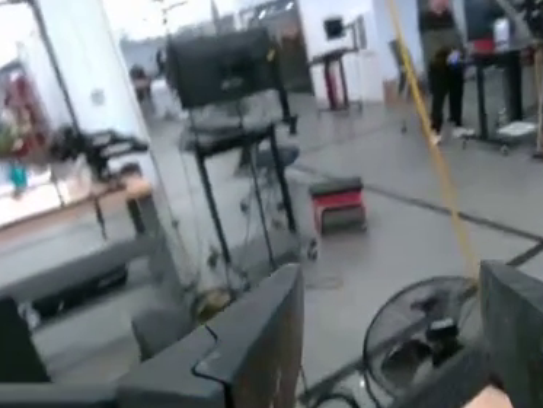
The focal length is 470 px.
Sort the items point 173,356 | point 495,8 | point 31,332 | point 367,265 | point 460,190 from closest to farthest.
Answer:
point 173,356
point 31,332
point 367,265
point 460,190
point 495,8

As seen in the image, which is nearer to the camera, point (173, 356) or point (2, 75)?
point (173, 356)

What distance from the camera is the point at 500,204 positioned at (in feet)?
10.734

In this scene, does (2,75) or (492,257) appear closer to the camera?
(492,257)

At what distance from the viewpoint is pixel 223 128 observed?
2717 millimetres

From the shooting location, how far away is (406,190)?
3952 millimetres

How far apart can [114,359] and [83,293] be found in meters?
0.389

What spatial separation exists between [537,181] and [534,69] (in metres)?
1.431

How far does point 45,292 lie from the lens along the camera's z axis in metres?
2.517

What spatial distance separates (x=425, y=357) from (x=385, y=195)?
2.440m

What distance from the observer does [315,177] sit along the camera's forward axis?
468.7 cm

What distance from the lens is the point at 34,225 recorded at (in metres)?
2.367

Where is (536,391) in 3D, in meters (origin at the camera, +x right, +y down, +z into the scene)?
(0.045, 0.032, 0.074)

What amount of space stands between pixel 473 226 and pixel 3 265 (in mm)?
3165

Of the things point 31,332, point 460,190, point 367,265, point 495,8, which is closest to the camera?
point 31,332

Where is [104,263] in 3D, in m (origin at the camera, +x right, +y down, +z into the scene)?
(-0.868, 0.311, 2.658)

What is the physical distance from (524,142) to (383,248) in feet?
7.524

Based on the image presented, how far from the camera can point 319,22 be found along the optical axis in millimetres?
6011

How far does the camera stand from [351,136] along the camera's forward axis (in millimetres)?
5774

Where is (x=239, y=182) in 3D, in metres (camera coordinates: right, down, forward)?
(-0.265, -0.189, 4.290)

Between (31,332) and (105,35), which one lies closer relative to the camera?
(31,332)

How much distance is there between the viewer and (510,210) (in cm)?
316.2

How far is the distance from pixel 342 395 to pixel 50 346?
6.235 feet
